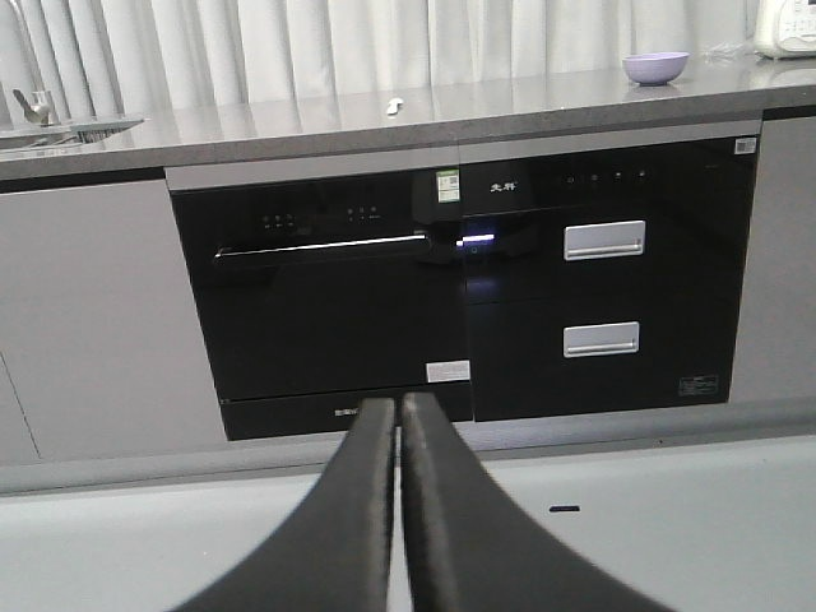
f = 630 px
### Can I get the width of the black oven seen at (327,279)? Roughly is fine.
about 57cm

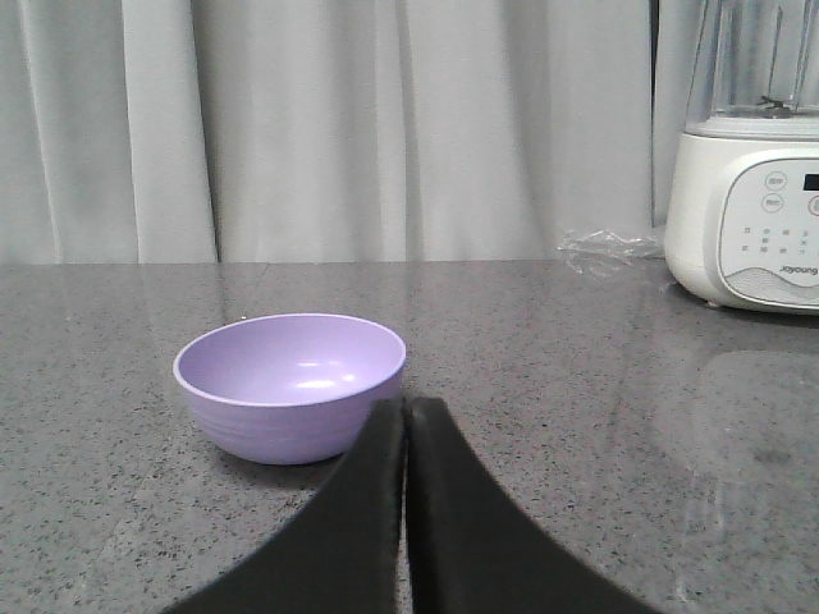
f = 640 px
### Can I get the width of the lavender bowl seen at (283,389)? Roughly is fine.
about 11cm

